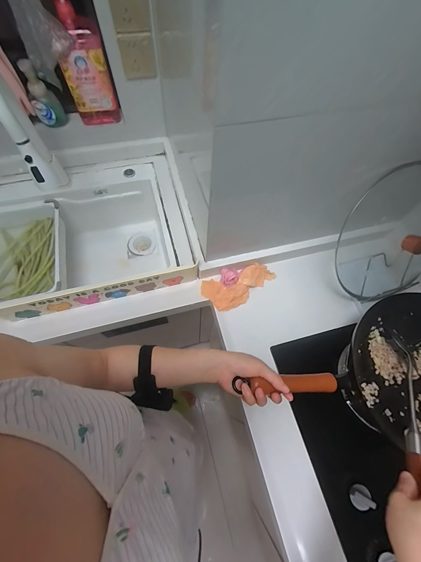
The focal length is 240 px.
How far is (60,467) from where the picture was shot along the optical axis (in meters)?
0.188

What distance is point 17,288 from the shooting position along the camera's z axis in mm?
682

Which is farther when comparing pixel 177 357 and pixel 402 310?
pixel 402 310

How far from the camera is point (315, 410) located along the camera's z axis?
0.577 m

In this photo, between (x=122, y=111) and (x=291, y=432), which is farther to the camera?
(x=122, y=111)

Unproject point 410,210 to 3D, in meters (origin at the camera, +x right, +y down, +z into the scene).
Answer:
(0.545, -0.192, 0.653)

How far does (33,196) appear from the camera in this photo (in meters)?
0.748

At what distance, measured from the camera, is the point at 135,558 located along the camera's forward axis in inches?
7.34

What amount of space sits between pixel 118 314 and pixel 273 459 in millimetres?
471

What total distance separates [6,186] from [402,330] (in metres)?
1.157

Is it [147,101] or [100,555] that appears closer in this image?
[100,555]

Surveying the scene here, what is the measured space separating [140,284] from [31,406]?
39.2 centimetres

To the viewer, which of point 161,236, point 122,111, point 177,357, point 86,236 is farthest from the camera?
point 161,236

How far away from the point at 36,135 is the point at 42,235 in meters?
0.301

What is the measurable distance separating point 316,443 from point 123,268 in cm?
78.9

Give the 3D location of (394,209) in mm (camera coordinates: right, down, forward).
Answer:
(483, -189, 631)

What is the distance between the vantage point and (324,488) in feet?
1.635

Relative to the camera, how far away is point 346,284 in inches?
26.42

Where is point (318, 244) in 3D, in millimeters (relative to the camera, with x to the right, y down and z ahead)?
(298, -100, 661)

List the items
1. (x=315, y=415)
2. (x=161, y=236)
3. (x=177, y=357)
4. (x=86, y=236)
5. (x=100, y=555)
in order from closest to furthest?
(x=100, y=555)
(x=177, y=357)
(x=315, y=415)
(x=86, y=236)
(x=161, y=236)

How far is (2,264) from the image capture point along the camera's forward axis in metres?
0.706

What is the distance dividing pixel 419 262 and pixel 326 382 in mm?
468

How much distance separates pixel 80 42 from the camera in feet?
1.805
